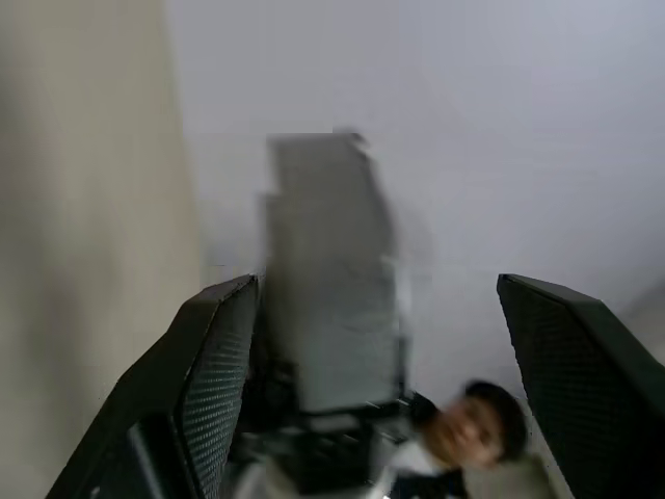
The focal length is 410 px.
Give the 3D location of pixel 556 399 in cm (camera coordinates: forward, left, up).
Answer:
(7.6, -4.2, -2.8)

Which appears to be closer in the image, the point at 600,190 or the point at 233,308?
the point at 233,308

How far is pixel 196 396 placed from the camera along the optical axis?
6.3 centimetres

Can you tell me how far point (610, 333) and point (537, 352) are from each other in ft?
0.060

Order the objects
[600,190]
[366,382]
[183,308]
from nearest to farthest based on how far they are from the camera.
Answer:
[183,308], [366,382], [600,190]

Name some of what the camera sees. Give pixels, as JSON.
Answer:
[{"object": "grey housing", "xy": [327, 281]}]

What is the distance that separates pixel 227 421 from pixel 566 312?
66 mm

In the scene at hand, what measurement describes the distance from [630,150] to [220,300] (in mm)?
966

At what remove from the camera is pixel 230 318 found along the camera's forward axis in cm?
8.2

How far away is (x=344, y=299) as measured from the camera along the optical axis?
0.107 m

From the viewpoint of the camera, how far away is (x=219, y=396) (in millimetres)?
73

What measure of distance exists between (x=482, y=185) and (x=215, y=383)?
0.798 m

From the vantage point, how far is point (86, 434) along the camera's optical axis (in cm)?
5.7

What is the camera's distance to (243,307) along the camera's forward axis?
0.092 meters

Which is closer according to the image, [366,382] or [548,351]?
[548,351]

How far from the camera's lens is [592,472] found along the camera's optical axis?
0.221 ft

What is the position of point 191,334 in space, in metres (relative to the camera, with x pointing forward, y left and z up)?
(0.068, 0.023, -0.014)

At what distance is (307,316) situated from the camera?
0.354ft
